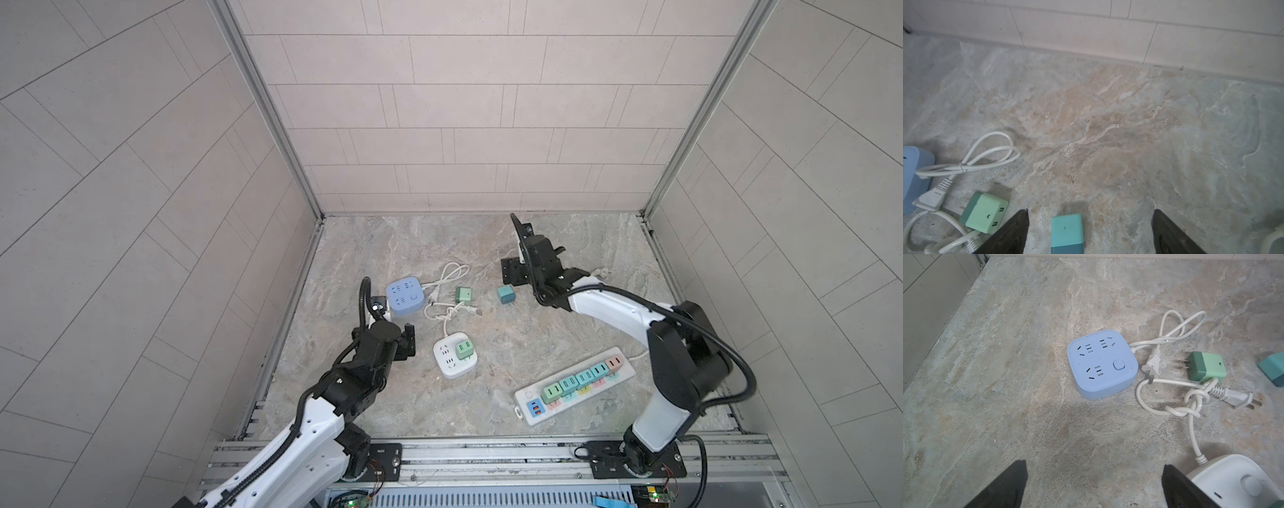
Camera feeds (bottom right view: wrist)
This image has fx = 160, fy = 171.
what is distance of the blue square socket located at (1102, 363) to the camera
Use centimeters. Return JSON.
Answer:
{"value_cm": 24.3}
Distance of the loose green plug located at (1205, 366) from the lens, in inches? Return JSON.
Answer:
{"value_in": 9.6}
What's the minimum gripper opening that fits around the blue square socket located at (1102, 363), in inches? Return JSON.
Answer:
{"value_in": 3.8}
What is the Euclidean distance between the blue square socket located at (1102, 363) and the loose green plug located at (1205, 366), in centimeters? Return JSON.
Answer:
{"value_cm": 15.7}
